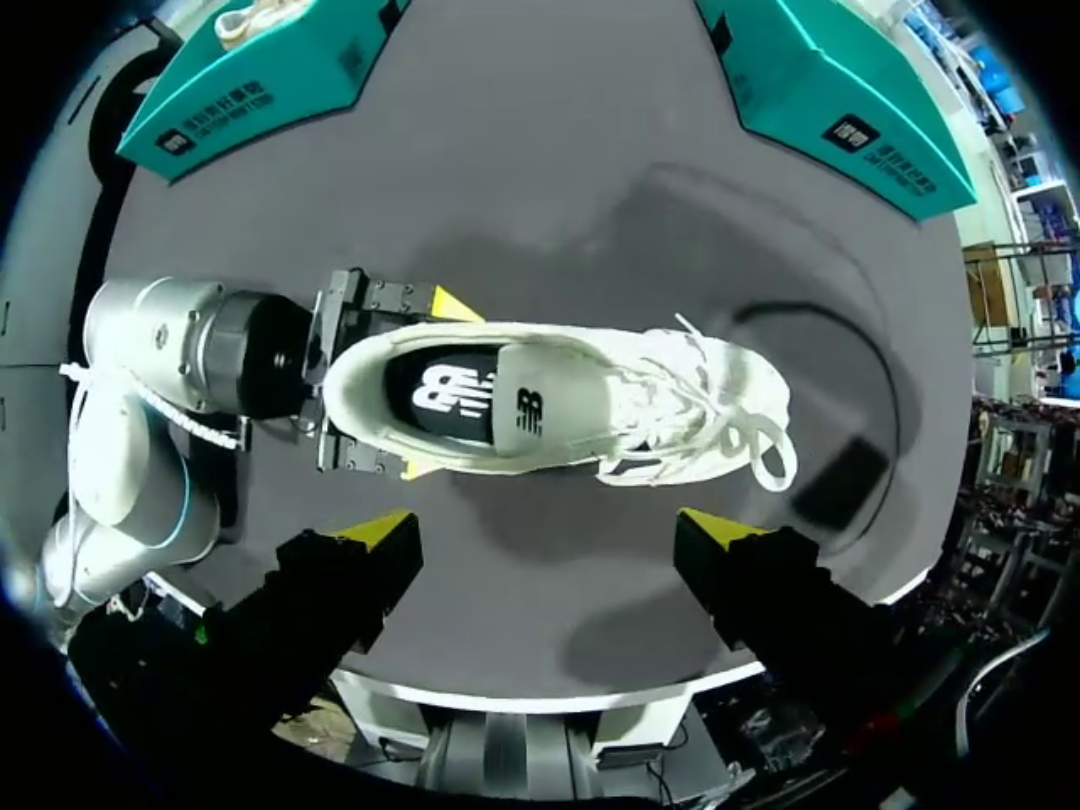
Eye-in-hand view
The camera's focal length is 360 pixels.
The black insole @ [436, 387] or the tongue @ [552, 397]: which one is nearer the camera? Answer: the tongue
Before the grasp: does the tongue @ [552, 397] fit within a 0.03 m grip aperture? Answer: no
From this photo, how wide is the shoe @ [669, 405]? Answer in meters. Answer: 0.066 m
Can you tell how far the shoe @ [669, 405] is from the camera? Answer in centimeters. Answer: 18.8 cm
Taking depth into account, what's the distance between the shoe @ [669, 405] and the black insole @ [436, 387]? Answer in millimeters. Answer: 137 mm
